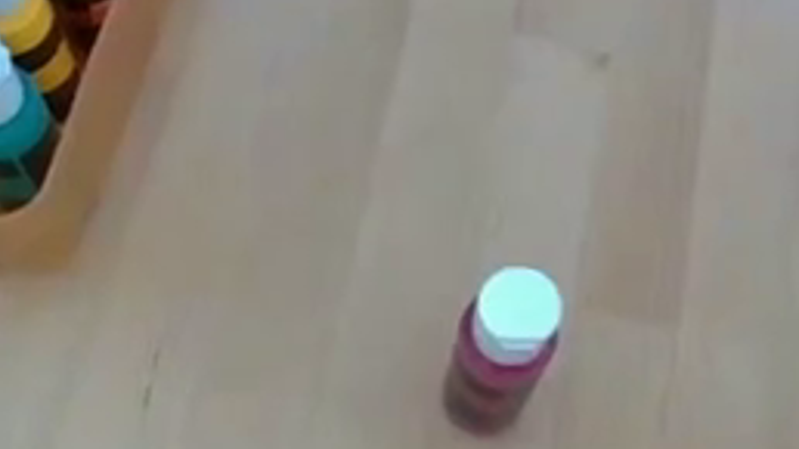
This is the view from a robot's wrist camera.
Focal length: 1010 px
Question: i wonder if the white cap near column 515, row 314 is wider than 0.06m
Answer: Nope

